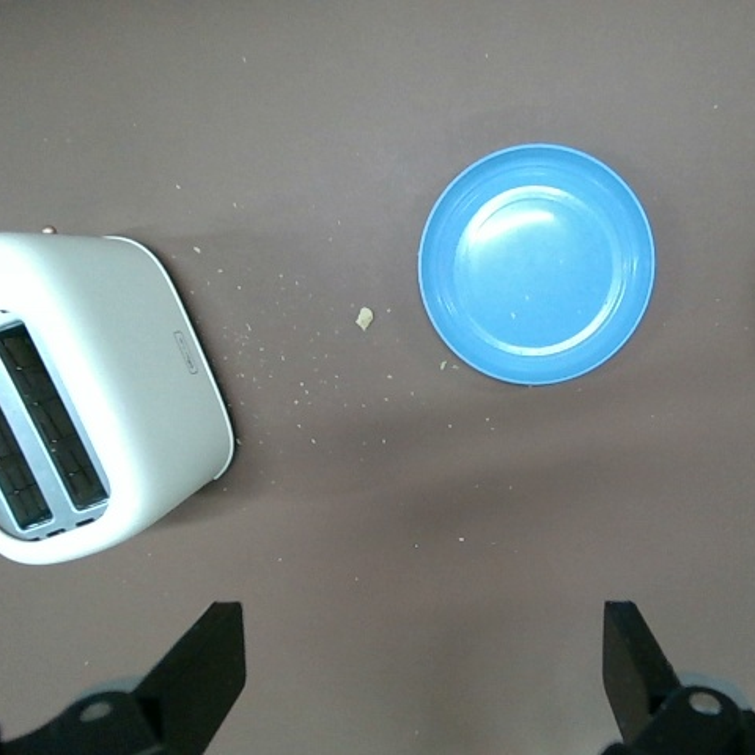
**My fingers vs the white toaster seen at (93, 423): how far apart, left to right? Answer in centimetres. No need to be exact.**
23 centimetres to the left.

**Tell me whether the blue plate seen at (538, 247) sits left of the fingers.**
No.

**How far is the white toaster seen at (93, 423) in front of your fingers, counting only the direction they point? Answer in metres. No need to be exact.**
0.23 metres.

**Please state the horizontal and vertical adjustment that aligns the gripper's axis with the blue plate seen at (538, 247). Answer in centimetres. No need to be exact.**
7 centimetres to the right / 15 centimetres up.

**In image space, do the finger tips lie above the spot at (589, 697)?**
Yes.

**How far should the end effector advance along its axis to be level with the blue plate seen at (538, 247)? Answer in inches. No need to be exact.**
15 inches.

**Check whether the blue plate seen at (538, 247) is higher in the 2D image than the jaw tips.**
Yes.

